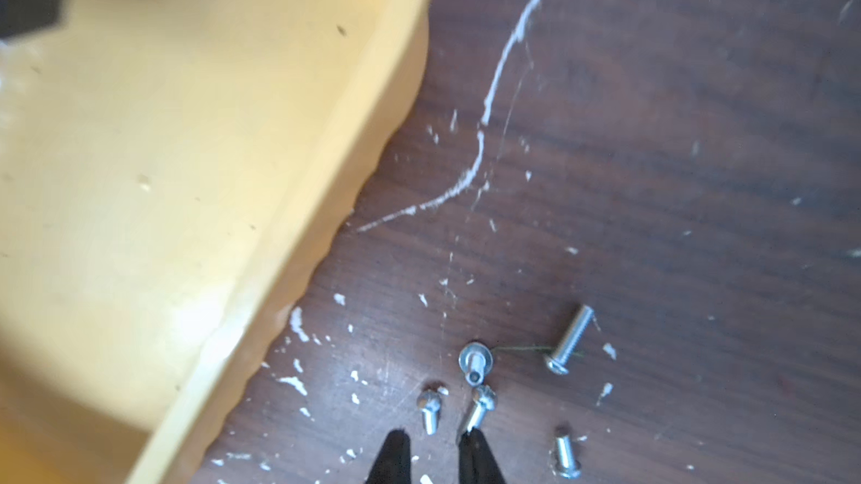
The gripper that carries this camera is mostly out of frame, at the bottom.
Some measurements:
**Question for the scene: gripper goes 2 centimetres ahead in its facing direction — is the screw at pixel column 554, row 359 still beyond it?**
Yes

**Relative to the hand, does the screw at pixel column 554, row 359 fall on the left or right? Use a full sentence.**
Relative to my fingers, the screw at pixel column 554, row 359 is on my right.

